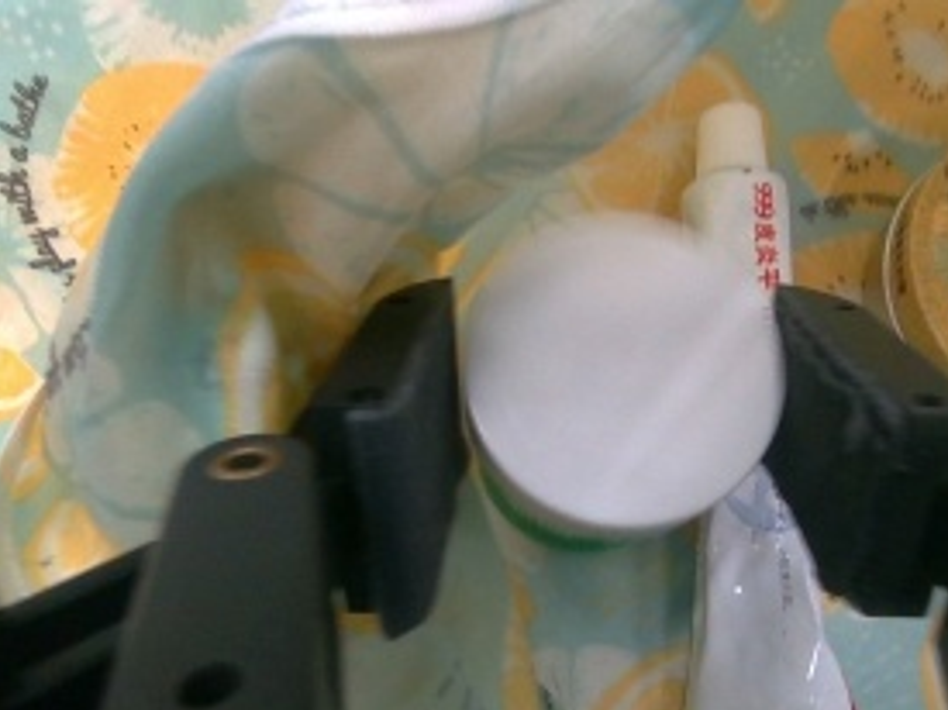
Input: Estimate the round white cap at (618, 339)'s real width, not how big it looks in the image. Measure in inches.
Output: 1.4 in
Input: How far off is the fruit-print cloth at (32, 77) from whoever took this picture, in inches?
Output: 5.8 in
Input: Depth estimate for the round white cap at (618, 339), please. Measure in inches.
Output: 3.2 in
